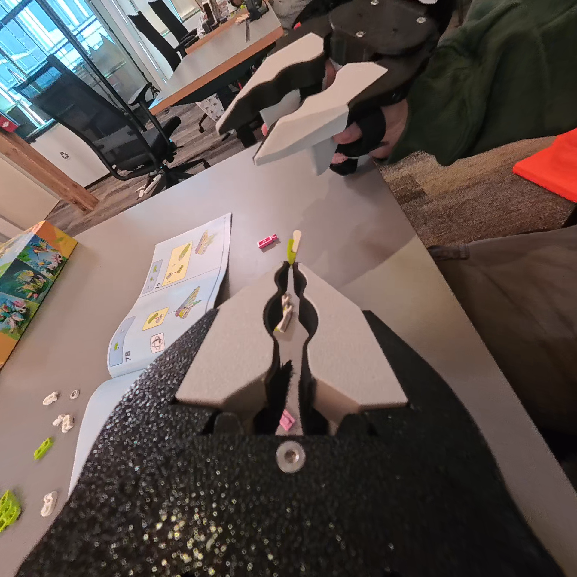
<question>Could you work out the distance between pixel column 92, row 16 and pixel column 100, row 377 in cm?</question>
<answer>696.3 centimeters.</answer>
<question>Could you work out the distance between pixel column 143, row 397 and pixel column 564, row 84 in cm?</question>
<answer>33.7 centimeters.</answer>
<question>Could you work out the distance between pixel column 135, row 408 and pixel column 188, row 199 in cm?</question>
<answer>40.2 centimeters.</answer>
